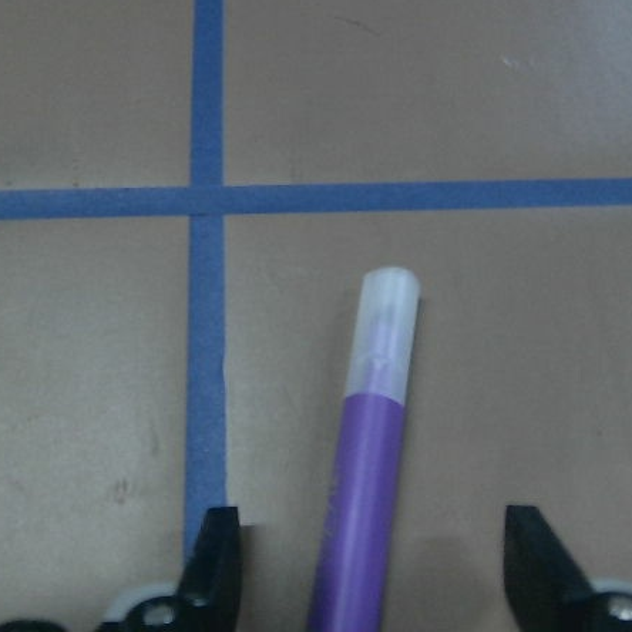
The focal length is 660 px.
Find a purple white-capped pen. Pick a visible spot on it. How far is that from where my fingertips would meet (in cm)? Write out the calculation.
Where the fingertips would meet: pixel (377, 529), depth ≈ 16.0 cm
Purple white-capped pen: pixel (349, 581), depth ≈ 14.7 cm
Forward = object depth - fingertip depth = 14.7 - 16.0 = -1.3 cm
Right of the fingertips ≈ -0.7 cm
Down from the fingertips ≈ 0.7 cm
Distance = sqrt(forward^2 + right^2 + down^2) = sqrt((-1.3)^2 + (-0.7)^2 + 0.7^2) = 1.6 cm
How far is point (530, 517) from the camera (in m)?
0.144
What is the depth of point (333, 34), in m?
0.227
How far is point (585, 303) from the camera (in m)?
0.190
